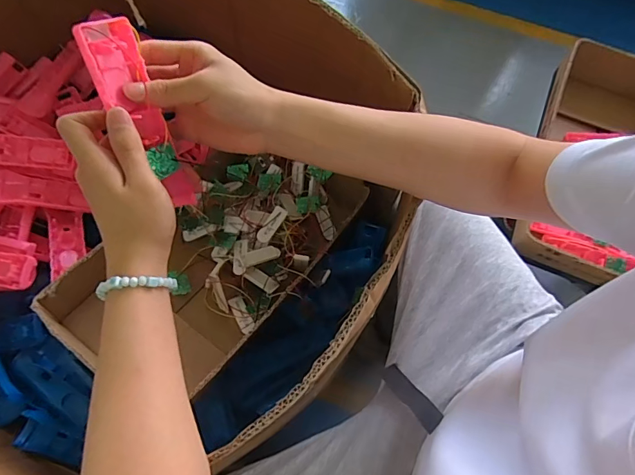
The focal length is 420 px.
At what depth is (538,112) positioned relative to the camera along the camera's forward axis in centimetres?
138.3

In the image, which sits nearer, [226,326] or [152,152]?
[152,152]

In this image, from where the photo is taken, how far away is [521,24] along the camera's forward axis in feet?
5.000

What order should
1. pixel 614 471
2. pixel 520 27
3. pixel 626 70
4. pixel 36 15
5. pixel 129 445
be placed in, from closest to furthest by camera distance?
1. pixel 614 471
2. pixel 129 445
3. pixel 36 15
4. pixel 626 70
5. pixel 520 27

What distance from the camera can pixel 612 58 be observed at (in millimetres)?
728

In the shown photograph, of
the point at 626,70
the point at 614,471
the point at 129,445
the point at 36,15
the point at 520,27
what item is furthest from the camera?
the point at 520,27

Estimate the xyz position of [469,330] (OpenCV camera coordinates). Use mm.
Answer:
(183, 112, 505)

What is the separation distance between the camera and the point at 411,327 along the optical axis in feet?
1.770

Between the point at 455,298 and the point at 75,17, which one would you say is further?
the point at 75,17

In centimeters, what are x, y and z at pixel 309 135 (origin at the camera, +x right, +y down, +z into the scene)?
(-0.7, -8.6, 35.2)

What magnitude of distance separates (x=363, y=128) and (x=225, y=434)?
0.417 metres

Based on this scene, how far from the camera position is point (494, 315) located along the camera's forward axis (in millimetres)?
506

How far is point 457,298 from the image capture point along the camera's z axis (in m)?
0.530

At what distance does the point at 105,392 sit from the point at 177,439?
58 millimetres

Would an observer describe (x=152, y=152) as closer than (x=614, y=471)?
No

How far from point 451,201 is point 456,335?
19.8 cm

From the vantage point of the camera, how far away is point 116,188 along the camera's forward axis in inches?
12.01

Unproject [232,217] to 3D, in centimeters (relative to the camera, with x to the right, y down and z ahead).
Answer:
(-12.5, -2.9, 61.2)

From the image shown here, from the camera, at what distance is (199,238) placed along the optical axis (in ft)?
2.025

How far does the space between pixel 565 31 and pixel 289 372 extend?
163.5 centimetres

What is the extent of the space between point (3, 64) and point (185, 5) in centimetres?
28.6

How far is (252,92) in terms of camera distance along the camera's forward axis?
0.336 m

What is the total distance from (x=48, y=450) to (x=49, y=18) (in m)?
0.617
